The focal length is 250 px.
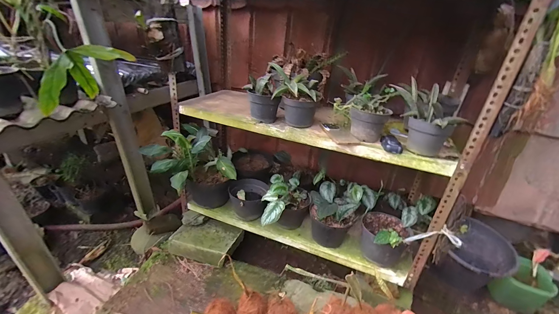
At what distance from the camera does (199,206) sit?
115.1cm

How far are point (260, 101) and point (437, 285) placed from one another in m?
1.095

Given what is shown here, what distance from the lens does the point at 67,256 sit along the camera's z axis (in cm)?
118.9

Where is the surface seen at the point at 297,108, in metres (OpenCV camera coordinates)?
(0.060, -0.156, 0.805)

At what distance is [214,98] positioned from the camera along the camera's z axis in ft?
3.472

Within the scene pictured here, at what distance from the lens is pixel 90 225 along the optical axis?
1.223m

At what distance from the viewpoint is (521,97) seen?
0.541 metres

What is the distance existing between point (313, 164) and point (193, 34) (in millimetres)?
918

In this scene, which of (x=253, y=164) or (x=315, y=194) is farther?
(x=253, y=164)

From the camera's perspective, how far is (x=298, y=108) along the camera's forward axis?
80.7 centimetres

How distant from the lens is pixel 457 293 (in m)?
1.028

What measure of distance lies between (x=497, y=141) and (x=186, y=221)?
1.344 metres

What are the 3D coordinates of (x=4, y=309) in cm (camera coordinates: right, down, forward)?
(-97.4, 53.9, 87.9)

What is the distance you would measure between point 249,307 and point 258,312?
32 millimetres

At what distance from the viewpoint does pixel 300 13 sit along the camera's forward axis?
1.139 metres

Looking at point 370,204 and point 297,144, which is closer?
point 370,204

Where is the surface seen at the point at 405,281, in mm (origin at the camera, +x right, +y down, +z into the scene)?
(442, 441, 875)

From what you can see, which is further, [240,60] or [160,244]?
[240,60]

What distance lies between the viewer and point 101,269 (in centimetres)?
105.6

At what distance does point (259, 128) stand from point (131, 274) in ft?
2.562

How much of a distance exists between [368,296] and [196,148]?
2.665ft
